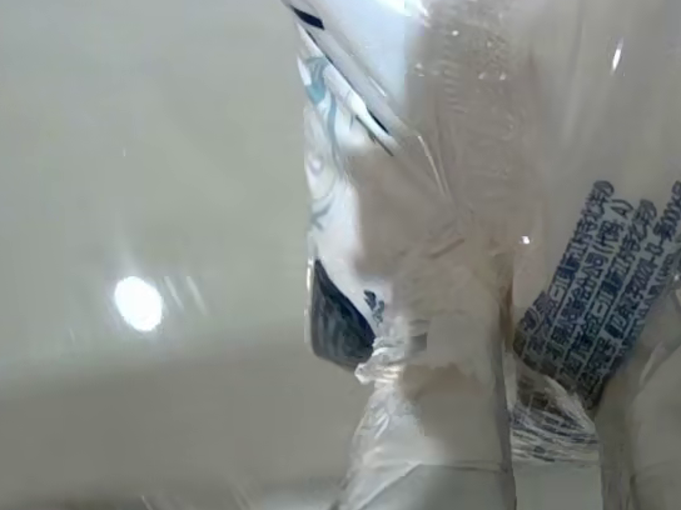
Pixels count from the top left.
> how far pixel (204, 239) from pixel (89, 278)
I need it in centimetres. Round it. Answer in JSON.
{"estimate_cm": 5}
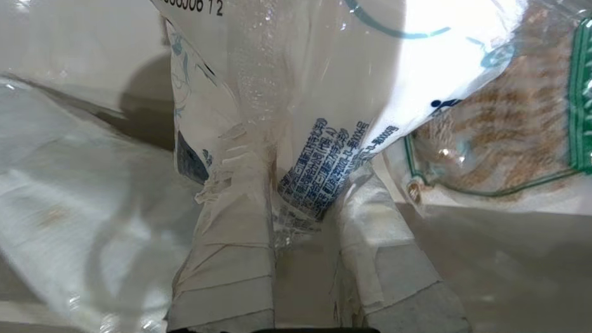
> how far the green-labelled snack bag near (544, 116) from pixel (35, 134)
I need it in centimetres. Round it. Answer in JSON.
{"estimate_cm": 34}
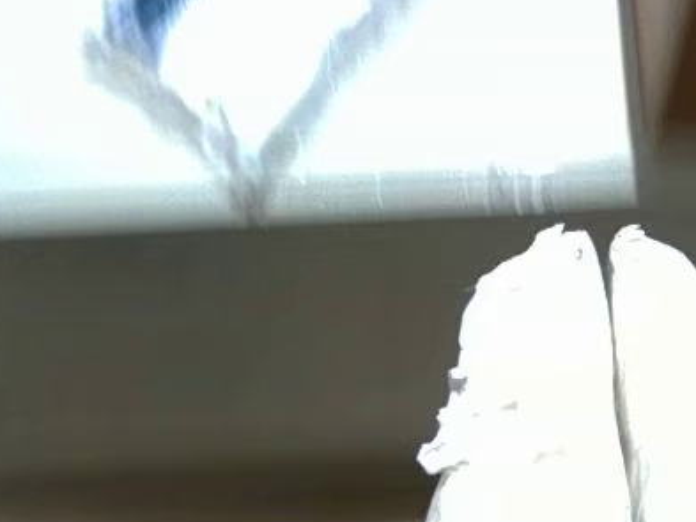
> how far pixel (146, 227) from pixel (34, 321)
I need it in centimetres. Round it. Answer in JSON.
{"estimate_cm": 15}
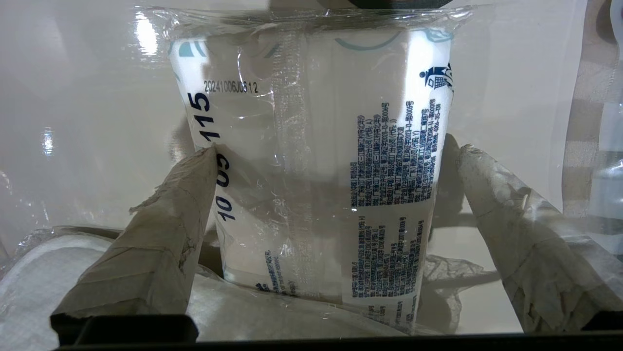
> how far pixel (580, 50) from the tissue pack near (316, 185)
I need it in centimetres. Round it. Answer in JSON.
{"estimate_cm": 12}
